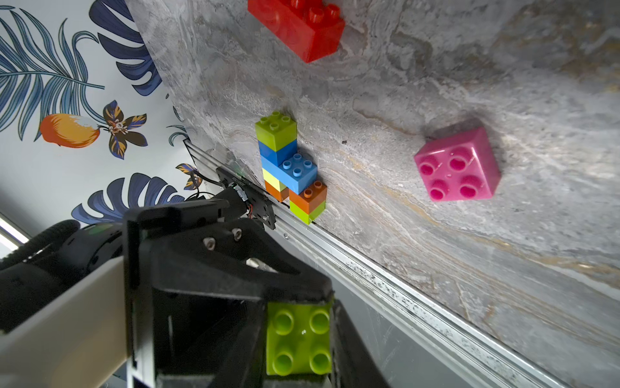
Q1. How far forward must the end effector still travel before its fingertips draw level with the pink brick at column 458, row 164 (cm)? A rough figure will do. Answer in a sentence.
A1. The fingertips would draw level with the pink brick at column 458, row 164 after a forward move of 5 centimeters.

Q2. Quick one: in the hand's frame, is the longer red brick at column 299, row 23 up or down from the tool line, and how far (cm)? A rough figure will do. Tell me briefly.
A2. It's 11 centimeters up in the gripper's frame.

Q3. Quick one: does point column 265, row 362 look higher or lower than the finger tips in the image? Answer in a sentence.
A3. Point column 265, row 362 is lower in the image.

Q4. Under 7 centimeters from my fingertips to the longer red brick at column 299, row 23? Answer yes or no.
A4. no

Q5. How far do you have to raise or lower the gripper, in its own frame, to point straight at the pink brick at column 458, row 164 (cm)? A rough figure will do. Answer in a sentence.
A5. The end-effector-frame vertical offset from the gripper line to the pink brick at column 458, row 164 comes out to 5 centimeters up.

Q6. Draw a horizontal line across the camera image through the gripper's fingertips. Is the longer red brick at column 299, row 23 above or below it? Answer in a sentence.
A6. In the camera image, the longer red brick at column 299, row 23 is above the gripper's fingertips.

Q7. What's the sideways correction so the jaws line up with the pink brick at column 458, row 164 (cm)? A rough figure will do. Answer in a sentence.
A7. The off-center distance of the pink brick at column 458, row 164 from the gripper centerline is 8 centimeters to the right.

